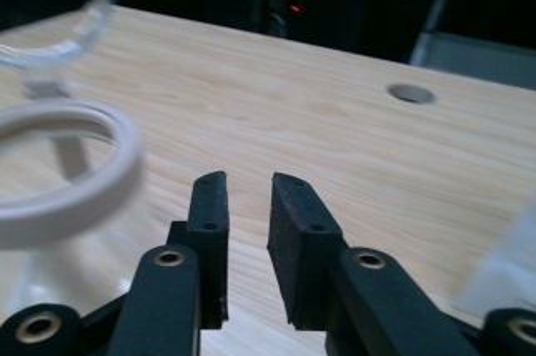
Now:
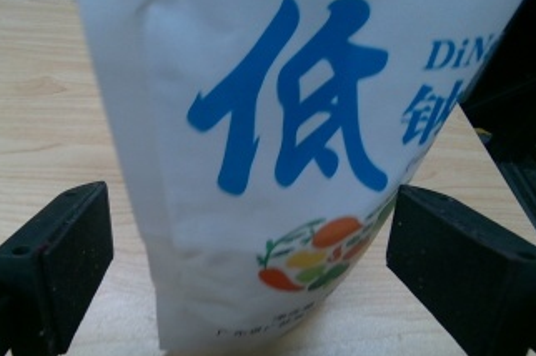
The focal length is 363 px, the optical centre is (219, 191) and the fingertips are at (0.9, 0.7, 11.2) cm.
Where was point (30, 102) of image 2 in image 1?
[322, 117]
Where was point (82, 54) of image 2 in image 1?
[357, 93]
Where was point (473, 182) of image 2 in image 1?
out of view
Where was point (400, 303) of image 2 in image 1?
out of view
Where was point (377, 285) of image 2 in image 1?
out of view
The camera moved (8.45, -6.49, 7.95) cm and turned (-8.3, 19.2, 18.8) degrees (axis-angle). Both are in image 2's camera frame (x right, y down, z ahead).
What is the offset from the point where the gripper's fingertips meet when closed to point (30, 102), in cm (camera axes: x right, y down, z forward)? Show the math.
Match in image 1: (322, 117)
Lens distortion: small
Without the rotation = (322, 117) rotated by (8.3, -19.2, -18.8) degrees = (163, 53)
Shift in x = 163 - 30 = 133 px
Pixels from centre = 163 - 219 = -56 px
Depth = (focal length · move right - pixels from centre · move ahead) / shift = (363 · 8.45 - (-56) · 7.95) / 133 = (3067.35 - (-445.2)) / 133 = 3512.55 / 133 = 26.4 cm
Right of the camera = (x - centre x) · depth / focal length = (30 - 219) · 26.4 / 363 = -13.7 cm
Down from the camera = (y - centre y) · depth / focal length = (102 - 191) · 26.4 / 363 = -6.5 cm
Offset = (right, down, depth) - fingertips = (-13.7, -6.5, 26.4) - (0.9, 0.7, 11.2) = (-14.6, -7.2, 15.2) cm
Would closing now pinch that exact spot? no
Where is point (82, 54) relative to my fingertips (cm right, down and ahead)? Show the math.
Match in image 1: (357, 93)
Lens distortion: small
Without the rotation = (357, 93) rotated by (8.3, -19.2, -18.8) degrees = (188, 21)
Shift in x = 188 - 82 = 106 px
Pixels from centre = 188 - 219 = -31 px
Depth = (focal length · move right - pixels from centre · move ahead) / shift = (363 · 8.45 - (-31) · 7.95) / 106 = (3067.35 - (-246.45)) / 106 = 3313.8 / 106 = 31.3 cm
Right of the camera = (x - centre x) · depth / focal length = (82 - 219) · 31.3 / 363 = -11.8 cm
Down from the camera = (y - centre y) · depth / focal length = (54 - 191) · 31.3 / 363 = -11.8 cm
Offset = (right, down, depth) - fingertips = (-11.8, -11.8, 31.3) - (0.9, 0.7, 11.2) = (-12.7, -12.5, 20.1) cm
Would closing now pinch that exact spot? no
